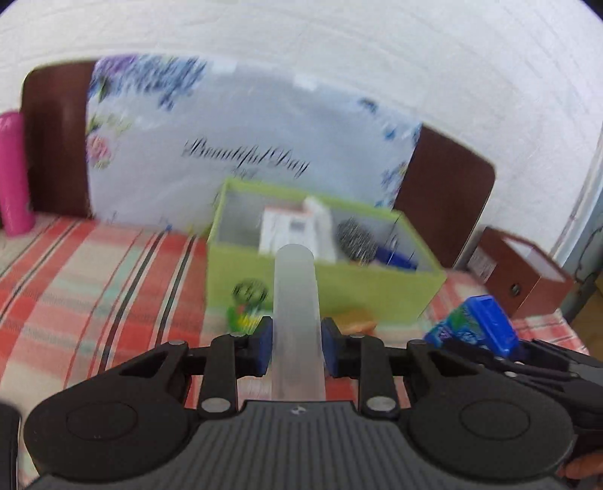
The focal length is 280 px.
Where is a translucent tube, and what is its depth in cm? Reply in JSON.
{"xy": [298, 371], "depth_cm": 11.9}
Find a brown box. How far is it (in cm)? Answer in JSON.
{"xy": [524, 279], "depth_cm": 39.3}
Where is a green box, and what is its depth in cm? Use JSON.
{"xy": [396, 295], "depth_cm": 31.0}
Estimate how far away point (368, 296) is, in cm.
30.5
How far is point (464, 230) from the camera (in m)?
0.481
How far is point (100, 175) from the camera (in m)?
0.322
